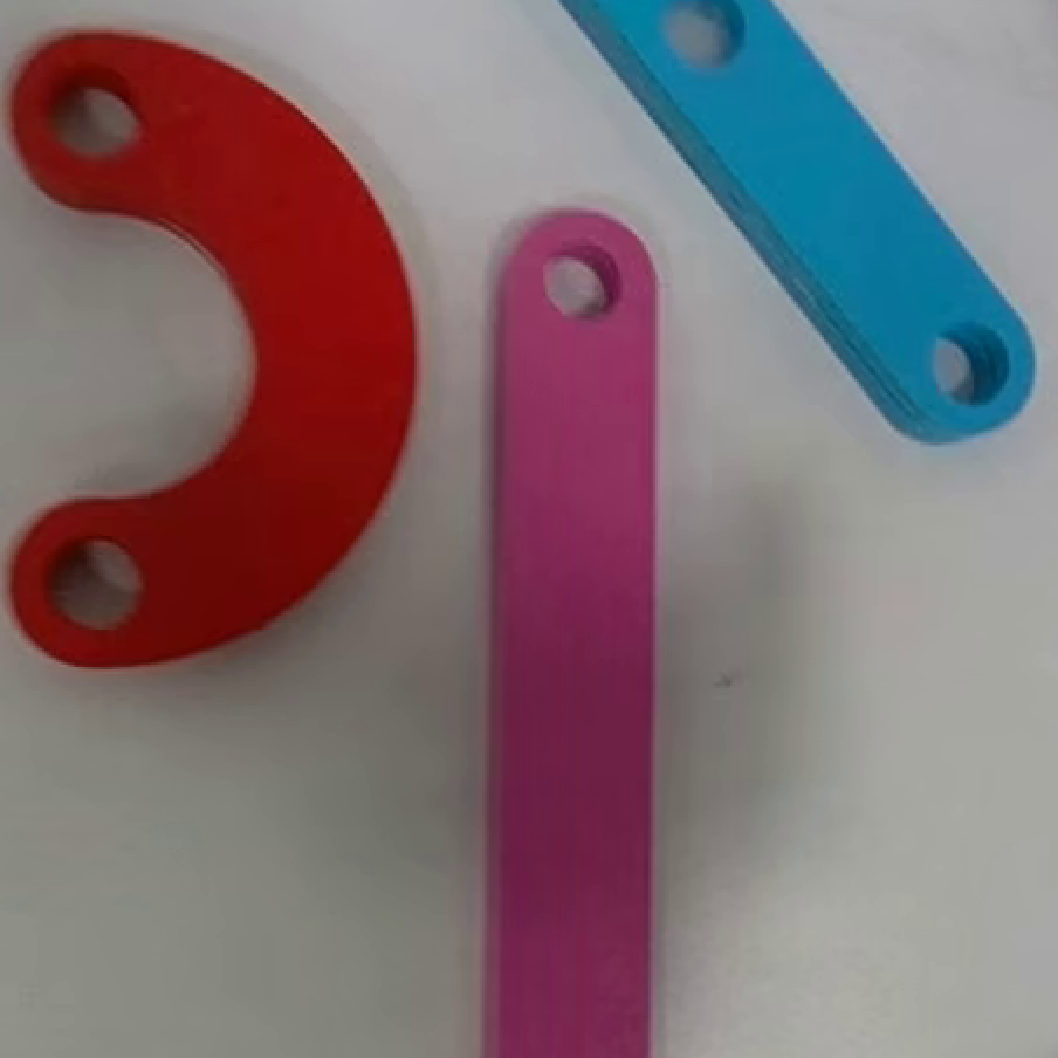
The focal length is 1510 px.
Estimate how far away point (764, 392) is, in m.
0.183
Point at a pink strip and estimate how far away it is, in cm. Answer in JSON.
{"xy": [567, 794], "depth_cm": 17.1}
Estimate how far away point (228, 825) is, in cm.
16.9
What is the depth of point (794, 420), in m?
0.184
